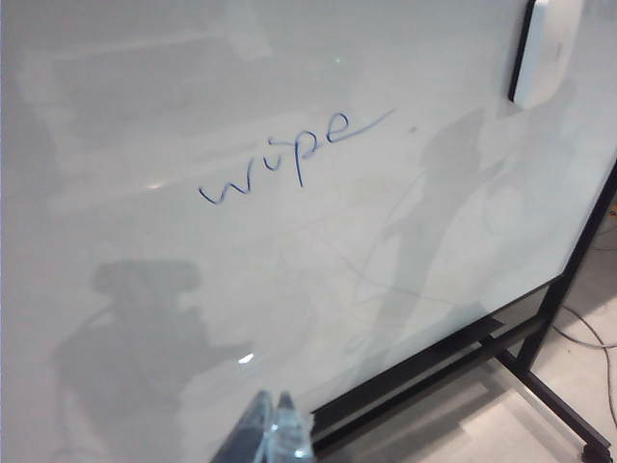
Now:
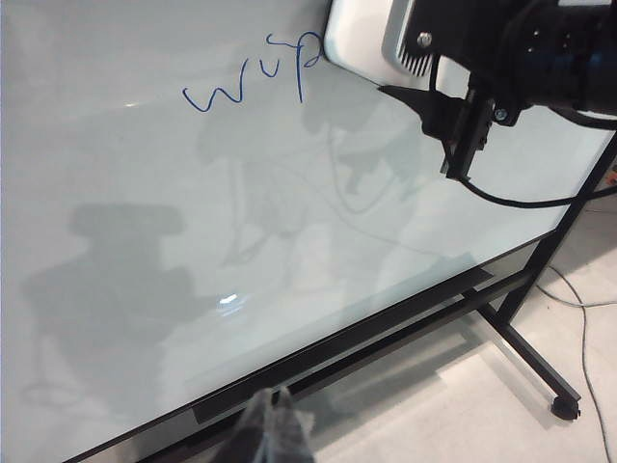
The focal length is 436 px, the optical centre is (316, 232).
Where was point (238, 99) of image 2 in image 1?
[246, 191]
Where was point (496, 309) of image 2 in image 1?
[514, 355]
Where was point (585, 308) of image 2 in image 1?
[607, 349]
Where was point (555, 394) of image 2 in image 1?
[584, 442]
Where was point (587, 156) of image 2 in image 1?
[582, 204]
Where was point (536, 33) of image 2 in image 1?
moved
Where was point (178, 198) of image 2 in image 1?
[198, 276]
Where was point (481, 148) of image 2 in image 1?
moved
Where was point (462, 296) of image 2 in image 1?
[479, 344]
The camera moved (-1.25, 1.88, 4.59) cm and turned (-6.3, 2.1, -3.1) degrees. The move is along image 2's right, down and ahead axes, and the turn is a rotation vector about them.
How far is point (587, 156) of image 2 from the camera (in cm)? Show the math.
Same point in image 1: (582, 204)
Lens distortion: small
With the camera's turn undone = (582, 204) rotated by (6.3, -2.1, 3.1) degrees = (566, 170)
Shift in x = 566 − 587 = -21 px
Pixels from centre = 566 − 316 = 250 px
Depth = (focal length × move right − pixels from centre × move ahead) / shift = (436 × (-1.25) − 250 × 4.59) / (-21) = (-545 − 1147.5) / (-21) = -1692.5 / (-21) = 80.6 cm
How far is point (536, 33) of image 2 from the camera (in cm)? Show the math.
Same point in image 1: it moved, so can't triangulate
Depth ≈ 25.4 cm
